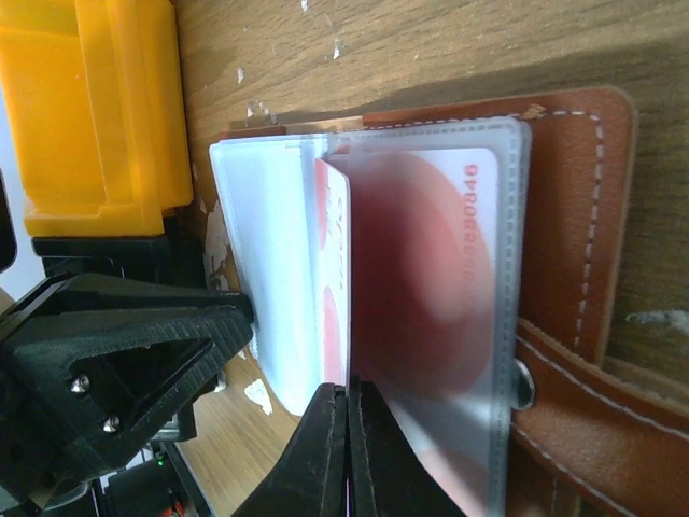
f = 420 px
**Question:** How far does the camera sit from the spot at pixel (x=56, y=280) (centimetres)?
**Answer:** 20.2 cm.

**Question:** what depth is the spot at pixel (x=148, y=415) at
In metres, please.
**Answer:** 0.165 m.

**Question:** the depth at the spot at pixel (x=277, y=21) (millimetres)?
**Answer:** 136 mm.

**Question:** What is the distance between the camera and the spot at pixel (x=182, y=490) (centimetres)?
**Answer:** 42.2 cm.

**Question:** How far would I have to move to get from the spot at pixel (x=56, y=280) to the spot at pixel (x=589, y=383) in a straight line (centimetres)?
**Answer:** 22.4 cm.

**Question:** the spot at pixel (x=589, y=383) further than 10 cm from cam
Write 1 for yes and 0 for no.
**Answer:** 0

